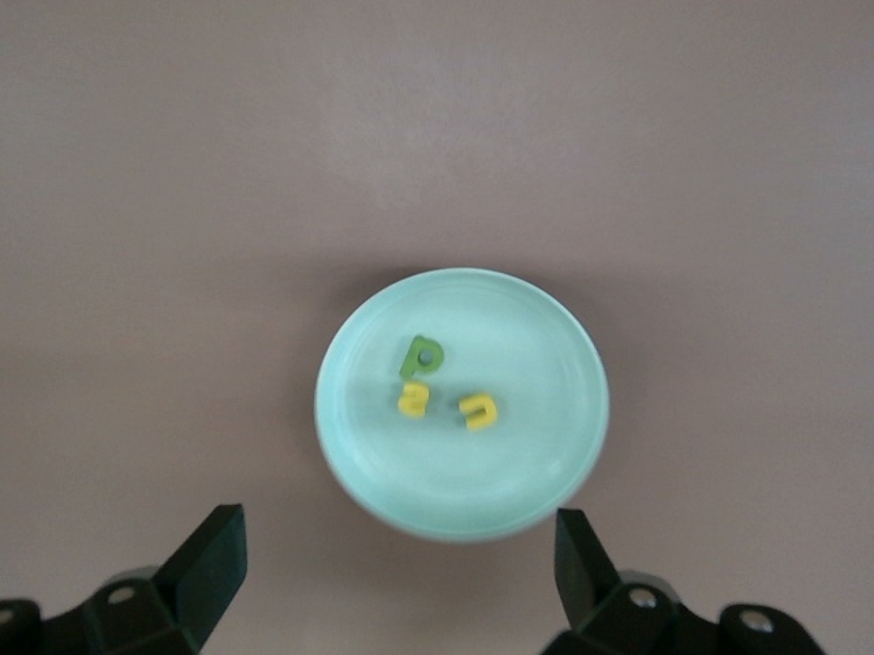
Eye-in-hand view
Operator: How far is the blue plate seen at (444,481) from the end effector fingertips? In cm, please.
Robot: 23.1 cm
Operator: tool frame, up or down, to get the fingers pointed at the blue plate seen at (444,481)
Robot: down
